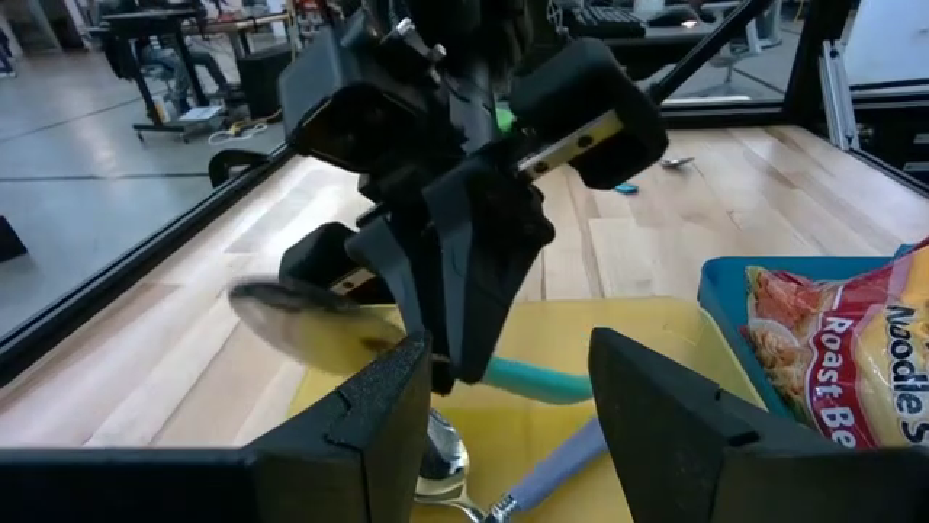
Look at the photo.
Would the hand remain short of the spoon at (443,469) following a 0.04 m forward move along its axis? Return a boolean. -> true
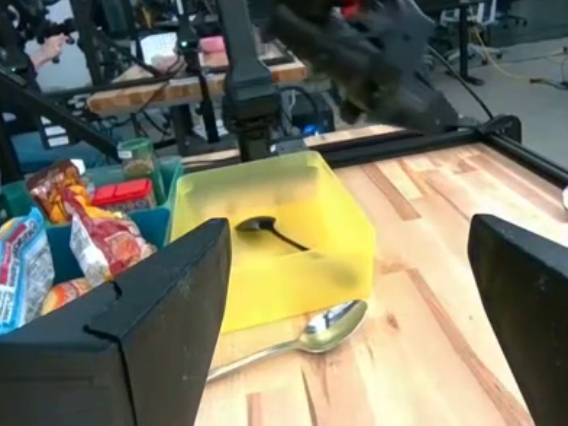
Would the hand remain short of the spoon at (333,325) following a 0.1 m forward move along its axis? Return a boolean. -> true
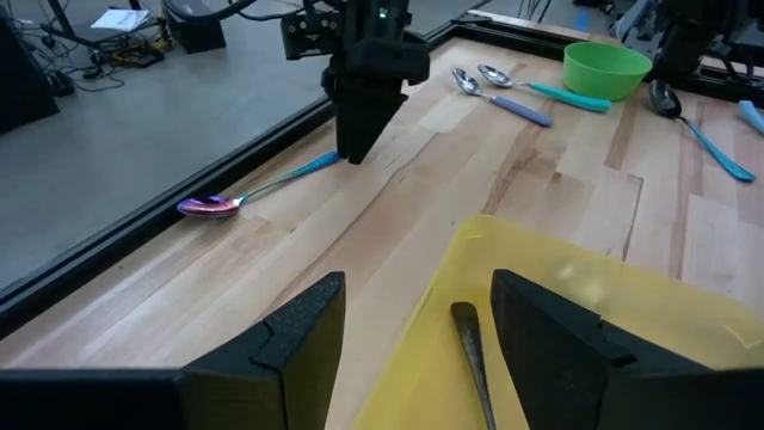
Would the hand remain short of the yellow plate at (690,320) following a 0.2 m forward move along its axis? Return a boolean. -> false
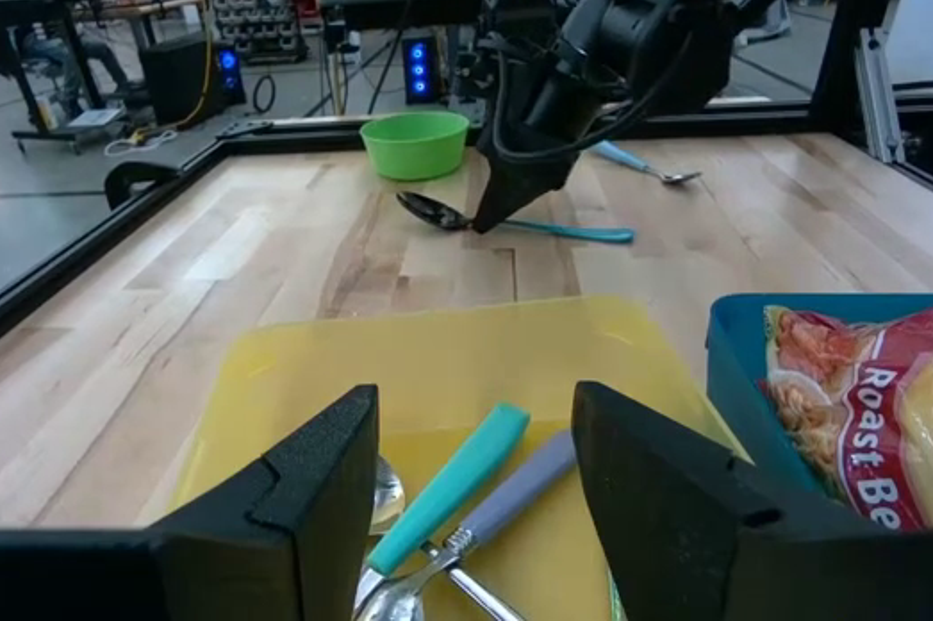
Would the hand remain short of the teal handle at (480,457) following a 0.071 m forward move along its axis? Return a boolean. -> true
